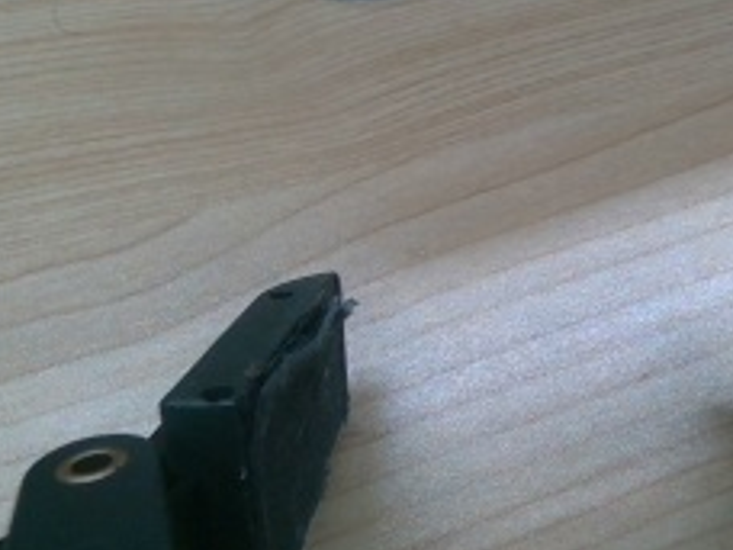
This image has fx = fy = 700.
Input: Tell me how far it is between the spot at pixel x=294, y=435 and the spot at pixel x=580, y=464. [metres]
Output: 0.046
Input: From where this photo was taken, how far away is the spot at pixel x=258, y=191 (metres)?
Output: 0.134
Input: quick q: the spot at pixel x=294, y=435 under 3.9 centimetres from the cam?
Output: no
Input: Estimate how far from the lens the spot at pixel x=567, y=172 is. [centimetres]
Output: 12.7
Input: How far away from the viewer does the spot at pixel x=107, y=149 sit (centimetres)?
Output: 14.3
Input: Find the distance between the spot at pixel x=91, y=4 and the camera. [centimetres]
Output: 16.6
